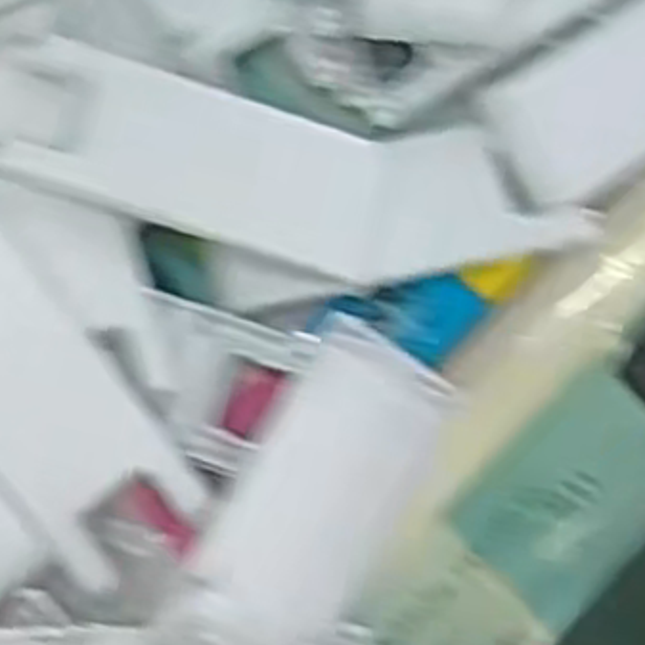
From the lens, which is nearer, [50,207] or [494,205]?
[50,207]

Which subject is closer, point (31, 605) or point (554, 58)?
point (31, 605)

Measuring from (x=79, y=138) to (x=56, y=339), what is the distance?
0.051 meters

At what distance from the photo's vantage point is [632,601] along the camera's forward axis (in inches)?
41.04

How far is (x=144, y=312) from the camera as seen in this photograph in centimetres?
34.3

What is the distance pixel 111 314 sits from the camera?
13.30 inches

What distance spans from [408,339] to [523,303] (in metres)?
0.032

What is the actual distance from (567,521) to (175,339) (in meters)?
0.110

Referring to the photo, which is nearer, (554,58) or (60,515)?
(60,515)

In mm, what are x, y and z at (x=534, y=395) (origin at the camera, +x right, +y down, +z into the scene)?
(55, 18, 364)

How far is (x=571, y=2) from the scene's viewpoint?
36.6 cm

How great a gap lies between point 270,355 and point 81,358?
5.1 centimetres

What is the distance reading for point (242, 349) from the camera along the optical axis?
0.354m

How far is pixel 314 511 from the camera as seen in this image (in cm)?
34.1

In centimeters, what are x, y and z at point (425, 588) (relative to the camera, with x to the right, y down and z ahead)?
(2.5, 6.5, 34.9)

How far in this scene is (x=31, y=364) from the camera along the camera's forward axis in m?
0.330

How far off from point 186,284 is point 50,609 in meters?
0.092

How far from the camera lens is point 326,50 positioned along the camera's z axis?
377 millimetres

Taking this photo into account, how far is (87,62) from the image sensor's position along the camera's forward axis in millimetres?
344

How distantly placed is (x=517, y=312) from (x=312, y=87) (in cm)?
8.3

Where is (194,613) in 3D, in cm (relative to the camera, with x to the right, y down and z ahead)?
(-3.0, 6.7, 32.2)
